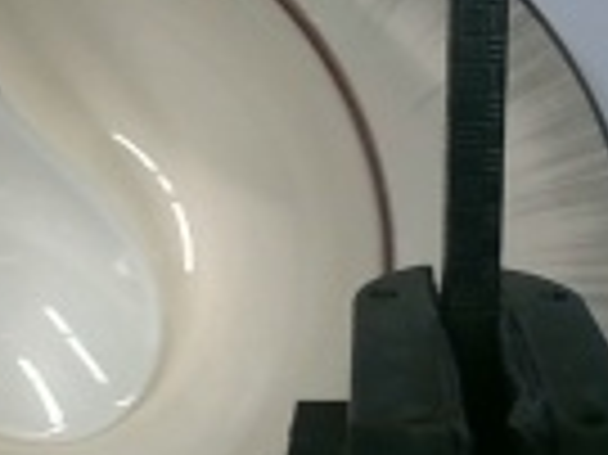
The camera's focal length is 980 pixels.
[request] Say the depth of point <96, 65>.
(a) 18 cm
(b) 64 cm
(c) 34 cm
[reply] a
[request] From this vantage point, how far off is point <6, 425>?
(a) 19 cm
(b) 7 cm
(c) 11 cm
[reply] a
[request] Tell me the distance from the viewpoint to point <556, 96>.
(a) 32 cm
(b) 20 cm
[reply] b
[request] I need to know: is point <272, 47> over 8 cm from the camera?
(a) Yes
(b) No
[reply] a
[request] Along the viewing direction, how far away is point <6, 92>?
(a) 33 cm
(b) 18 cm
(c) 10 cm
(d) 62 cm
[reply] b
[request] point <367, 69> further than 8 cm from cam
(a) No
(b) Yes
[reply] b
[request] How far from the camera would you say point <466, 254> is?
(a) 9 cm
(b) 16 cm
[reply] a
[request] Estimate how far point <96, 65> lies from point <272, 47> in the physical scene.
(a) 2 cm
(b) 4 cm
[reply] b
